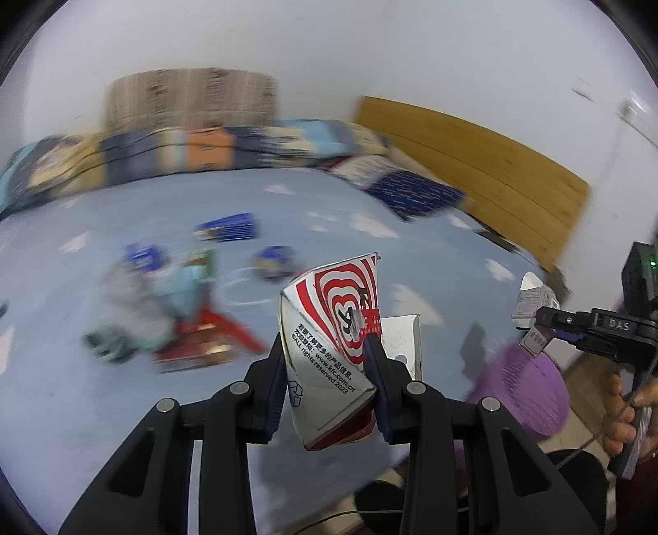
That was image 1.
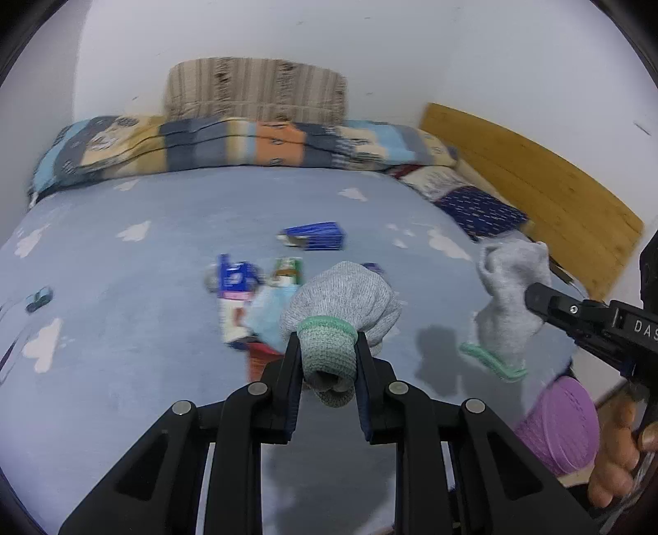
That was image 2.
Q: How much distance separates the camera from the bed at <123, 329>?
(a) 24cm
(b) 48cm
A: (a) 24cm
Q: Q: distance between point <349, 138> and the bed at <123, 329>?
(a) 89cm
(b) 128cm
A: (a) 89cm
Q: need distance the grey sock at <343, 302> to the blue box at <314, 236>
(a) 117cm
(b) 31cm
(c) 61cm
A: (b) 31cm
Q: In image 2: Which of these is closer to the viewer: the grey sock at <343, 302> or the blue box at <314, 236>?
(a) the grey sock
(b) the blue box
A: (a) the grey sock
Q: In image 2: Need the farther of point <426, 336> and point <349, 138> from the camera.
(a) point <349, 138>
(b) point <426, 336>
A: (a) point <349, 138>
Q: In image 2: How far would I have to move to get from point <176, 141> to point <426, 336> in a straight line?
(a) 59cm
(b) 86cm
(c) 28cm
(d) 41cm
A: (b) 86cm
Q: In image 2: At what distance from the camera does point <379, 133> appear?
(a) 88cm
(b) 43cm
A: (a) 88cm
